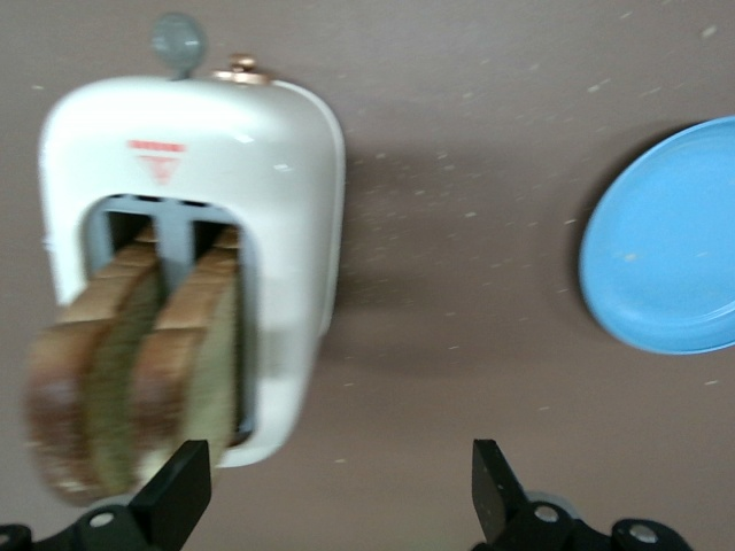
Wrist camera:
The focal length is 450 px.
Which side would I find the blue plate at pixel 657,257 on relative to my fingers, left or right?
Right

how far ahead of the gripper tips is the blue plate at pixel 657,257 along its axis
Around 8.4 in

